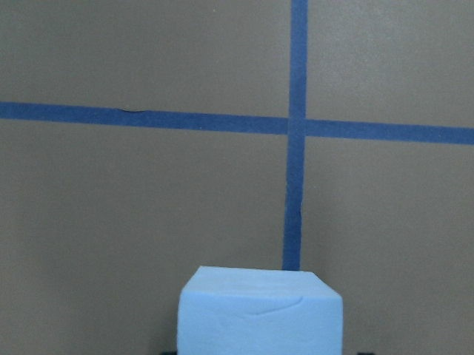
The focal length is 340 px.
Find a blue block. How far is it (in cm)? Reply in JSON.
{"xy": [235, 310], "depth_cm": 12.3}
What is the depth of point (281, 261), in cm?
18.7
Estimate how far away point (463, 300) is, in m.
0.18
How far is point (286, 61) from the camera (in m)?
0.20
